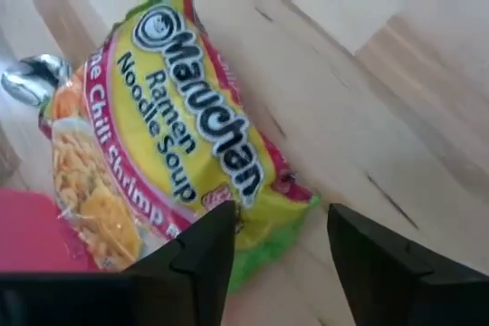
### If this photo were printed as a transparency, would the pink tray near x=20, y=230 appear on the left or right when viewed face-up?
left

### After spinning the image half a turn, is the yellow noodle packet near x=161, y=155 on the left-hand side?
no

